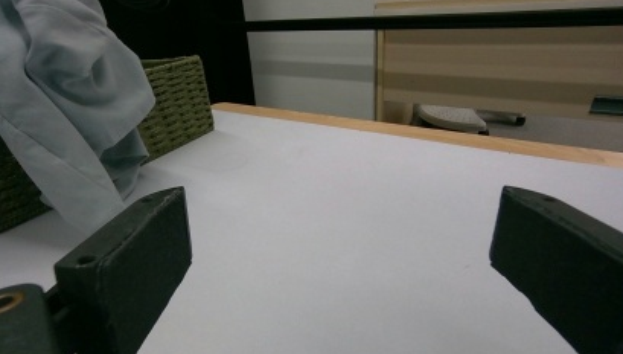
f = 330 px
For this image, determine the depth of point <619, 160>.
About 39.5 cm.
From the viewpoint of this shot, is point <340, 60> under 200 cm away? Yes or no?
Yes.
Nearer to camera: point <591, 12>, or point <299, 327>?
Point <299, 327>.
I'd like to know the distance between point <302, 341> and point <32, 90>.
About 29.0 cm.
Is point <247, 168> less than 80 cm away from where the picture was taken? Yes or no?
Yes.
